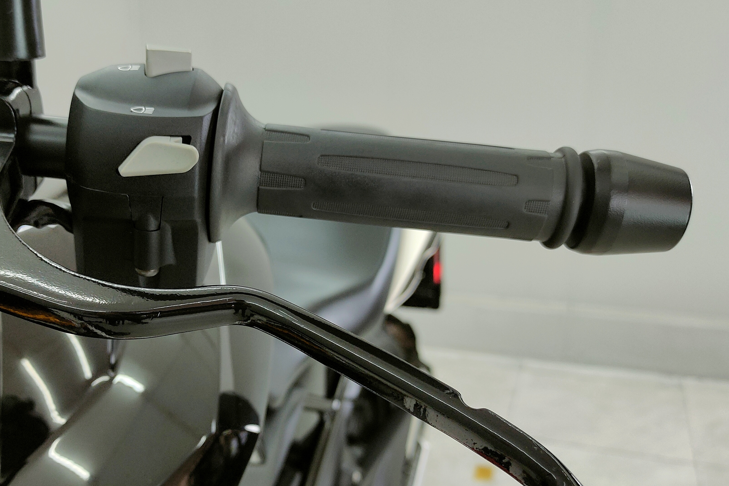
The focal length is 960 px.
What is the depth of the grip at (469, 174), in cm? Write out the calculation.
Endpoints: (212, 165), (691, 183)
Real span: about 17.0 cm
Apparent span = sqrt((691 - 212)^2 + (183 - 165)^2) = 479 px
Distance from the camera = focal length * real span / apparent span = 960 * 17.0 / 479 = 34.1 cm
